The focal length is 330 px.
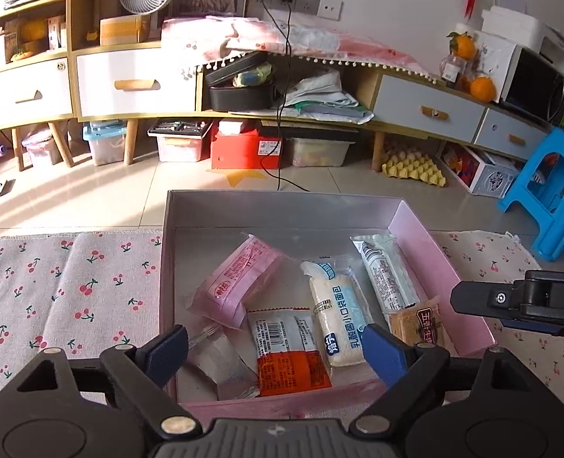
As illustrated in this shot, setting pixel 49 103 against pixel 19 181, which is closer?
pixel 49 103

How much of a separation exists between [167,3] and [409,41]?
2.934ft

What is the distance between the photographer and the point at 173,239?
0.28 metres

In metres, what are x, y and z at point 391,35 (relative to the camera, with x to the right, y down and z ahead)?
(0.419, -0.750, 1.056)

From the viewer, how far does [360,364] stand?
218mm

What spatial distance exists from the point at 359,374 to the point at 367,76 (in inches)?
38.79

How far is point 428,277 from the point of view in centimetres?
30.1

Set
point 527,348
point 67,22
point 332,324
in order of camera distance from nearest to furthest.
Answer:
point 332,324 → point 527,348 → point 67,22

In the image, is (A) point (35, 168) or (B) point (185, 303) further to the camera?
(A) point (35, 168)

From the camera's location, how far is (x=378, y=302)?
0.28m

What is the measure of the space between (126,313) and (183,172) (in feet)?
2.69

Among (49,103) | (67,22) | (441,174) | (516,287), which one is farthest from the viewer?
(441,174)

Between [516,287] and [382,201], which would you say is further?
[382,201]

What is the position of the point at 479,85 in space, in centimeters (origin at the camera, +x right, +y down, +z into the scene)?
(71.8, -53.4, 96.2)

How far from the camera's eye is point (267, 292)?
0.852ft

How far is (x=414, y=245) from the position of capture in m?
0.33

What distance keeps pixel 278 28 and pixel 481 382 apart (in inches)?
39.09

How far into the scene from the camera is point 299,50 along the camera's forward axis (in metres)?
0.83

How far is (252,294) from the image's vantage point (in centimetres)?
23.5

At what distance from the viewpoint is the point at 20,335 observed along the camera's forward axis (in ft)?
0.62

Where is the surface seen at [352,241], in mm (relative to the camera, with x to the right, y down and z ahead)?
(73, 12, 338)

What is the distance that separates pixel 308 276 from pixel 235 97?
74.4 cm

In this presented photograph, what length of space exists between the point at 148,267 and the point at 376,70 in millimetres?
923
